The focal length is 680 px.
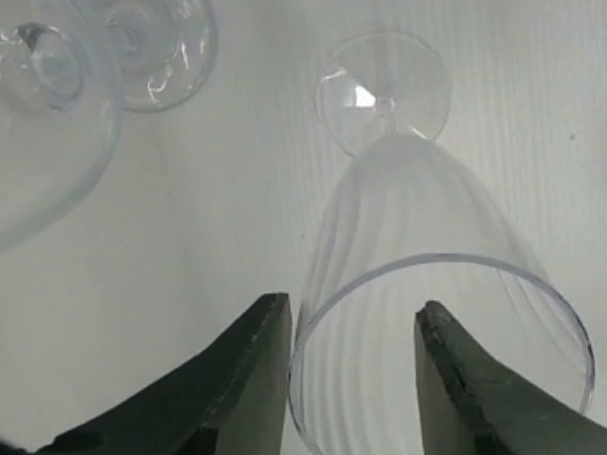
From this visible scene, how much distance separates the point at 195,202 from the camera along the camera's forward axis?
1.095 ft

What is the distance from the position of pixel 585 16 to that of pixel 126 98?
8.12 inches

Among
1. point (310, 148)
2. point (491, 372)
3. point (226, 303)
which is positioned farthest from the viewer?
point (226, 303)

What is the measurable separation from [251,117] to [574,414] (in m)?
0.249

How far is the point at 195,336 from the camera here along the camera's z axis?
36.2 cm

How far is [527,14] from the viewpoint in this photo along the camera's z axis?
0.932 ft

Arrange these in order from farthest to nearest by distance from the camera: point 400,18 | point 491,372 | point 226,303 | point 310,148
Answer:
point 226,303 → point 310,148 → point 400,18 → point 491,372

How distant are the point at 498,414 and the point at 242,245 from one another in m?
0.263

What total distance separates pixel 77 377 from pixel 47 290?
0.054 meters

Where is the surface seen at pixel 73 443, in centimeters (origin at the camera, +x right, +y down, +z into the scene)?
(-2.5, 2.3, 7.4)

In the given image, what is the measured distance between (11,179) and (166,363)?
12.3 cm

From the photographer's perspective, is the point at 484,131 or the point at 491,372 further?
the point at 484,131

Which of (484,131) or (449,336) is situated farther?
(484,131)

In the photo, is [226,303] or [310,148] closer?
[310,148]

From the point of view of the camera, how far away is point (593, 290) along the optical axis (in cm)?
32.8

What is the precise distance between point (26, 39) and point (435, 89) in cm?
18.5

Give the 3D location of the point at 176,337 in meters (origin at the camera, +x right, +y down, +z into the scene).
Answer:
(-0.067, 0.058, 0.364)

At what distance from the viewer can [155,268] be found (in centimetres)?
35.0

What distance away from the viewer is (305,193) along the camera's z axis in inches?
12.83

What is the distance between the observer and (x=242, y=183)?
1.073ft

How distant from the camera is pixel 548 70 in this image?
0.958 ft

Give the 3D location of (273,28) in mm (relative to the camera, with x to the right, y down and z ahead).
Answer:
(-13, -87, 299)

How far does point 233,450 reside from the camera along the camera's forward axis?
0.294 feet
